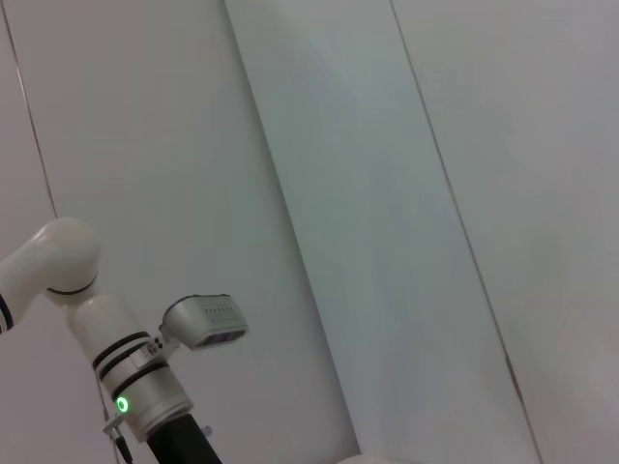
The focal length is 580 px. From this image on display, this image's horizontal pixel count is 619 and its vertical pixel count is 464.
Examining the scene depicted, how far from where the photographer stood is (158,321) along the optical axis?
935 millimetres

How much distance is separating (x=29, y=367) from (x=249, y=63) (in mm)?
603

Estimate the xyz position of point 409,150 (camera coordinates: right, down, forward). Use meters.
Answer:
(0.118, -0.105, 0.738)

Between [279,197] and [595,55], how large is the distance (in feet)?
2.082

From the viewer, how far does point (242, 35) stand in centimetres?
103.0

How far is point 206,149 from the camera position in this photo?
3.320 ft

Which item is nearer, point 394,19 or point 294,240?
point 394,19

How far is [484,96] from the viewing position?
24.33 inches

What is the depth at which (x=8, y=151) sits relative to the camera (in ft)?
2.960

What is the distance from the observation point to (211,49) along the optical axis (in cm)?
103.3

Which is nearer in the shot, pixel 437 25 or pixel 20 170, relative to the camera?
pixel 437 25

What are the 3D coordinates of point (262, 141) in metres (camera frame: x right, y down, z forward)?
(-0.096, -0.166, 1.054)

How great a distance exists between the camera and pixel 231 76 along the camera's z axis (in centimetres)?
104.2

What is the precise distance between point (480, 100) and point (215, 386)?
23.76 inches

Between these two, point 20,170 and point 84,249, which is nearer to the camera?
point 84,249

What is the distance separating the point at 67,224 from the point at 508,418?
1.737 ft

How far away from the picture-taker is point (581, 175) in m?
0.543

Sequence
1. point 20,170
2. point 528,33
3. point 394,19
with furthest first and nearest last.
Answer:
point 20,170
point 394,19
point 528,33

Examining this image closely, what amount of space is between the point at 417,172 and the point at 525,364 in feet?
0.850

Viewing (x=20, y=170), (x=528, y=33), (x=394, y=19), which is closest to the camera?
(x=528, y=33)

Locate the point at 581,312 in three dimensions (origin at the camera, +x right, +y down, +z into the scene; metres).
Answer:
(0.258, 0.077, 0.575)

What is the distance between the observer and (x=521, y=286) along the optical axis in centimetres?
63.1

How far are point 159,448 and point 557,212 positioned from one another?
436mm
